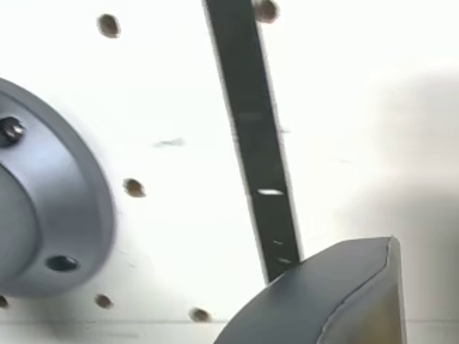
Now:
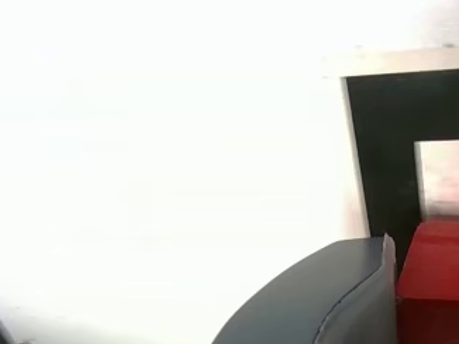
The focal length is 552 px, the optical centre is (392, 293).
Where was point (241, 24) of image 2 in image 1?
out of view
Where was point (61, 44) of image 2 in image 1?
out of view
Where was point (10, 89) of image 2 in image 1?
[435, 76]
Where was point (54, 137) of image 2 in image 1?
[455, 115]
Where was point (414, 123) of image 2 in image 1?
out of view
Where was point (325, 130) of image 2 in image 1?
out of view
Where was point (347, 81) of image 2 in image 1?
out of view
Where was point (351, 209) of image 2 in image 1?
out of view
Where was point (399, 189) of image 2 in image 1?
out of view
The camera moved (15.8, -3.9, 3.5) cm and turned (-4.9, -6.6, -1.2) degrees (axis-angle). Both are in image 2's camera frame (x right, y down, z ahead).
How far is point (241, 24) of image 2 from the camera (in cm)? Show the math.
In image 1: out of view, so can't triangulate
Depth ≈ 14.1 cm
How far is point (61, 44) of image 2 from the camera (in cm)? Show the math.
In image 1: out of view, so can't triangulate
Depth ≈ 15.3 cm
